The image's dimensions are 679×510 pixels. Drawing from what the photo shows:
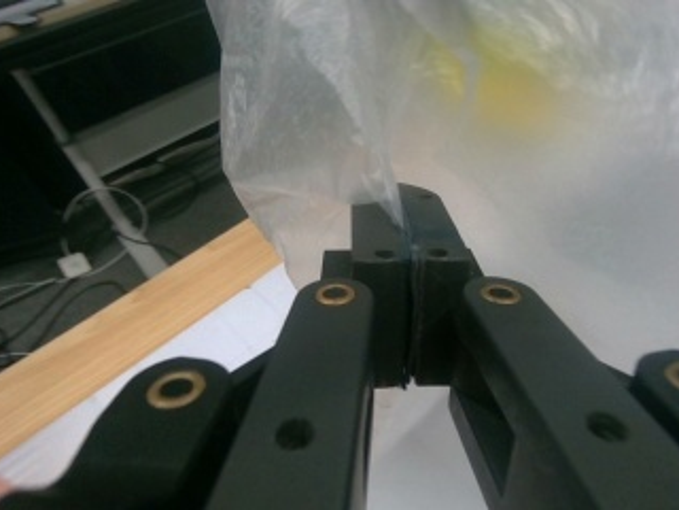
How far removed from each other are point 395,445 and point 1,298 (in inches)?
65.58

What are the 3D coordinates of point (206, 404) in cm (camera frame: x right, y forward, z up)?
(-1.7, 5.9, -1.9)

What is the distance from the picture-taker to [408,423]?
0.240 meters

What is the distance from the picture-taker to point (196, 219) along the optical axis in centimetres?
161.5

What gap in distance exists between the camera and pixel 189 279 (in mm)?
387

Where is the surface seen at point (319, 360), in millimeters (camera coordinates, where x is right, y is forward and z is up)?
(-3, 65, -15)

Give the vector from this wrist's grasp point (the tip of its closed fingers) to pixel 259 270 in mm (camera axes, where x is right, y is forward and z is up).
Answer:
(-74, 263, -17)

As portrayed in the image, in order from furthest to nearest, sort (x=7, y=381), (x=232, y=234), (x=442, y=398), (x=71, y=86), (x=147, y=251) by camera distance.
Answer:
(x=147, y=251), (x=71, y=86), (x=232, y=234), (x=7, y=381), (x=442, y=398)

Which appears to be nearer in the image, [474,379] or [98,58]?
[474,379]

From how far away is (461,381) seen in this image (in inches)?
3.42

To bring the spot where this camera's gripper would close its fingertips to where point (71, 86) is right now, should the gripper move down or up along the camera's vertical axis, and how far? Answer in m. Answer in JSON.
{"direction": "up", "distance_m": 0.465}

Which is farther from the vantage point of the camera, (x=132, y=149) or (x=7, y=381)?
(x=132, y=149)

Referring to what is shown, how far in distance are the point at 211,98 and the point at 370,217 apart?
1.628 meters

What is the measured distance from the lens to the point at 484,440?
0.247ft

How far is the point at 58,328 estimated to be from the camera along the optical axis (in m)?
1.357

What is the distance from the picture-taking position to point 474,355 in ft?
0.249

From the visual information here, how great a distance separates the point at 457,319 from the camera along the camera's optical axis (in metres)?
0.083

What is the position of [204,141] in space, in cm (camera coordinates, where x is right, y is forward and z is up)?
(-56.5, 197.9, 47.9)

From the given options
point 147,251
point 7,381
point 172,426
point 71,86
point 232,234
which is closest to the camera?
point 172,426

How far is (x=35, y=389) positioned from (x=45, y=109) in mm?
1210

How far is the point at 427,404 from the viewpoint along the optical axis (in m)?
0.244

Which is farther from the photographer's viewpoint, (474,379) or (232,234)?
(232,234)

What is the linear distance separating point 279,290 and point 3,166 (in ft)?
4.611

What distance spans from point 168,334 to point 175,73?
1367mm

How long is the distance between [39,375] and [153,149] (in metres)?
1.329

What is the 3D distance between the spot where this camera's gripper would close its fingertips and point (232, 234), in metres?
0.331

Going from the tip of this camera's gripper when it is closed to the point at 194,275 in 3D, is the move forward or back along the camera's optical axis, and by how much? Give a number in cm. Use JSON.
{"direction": "forward", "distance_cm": 28.3}
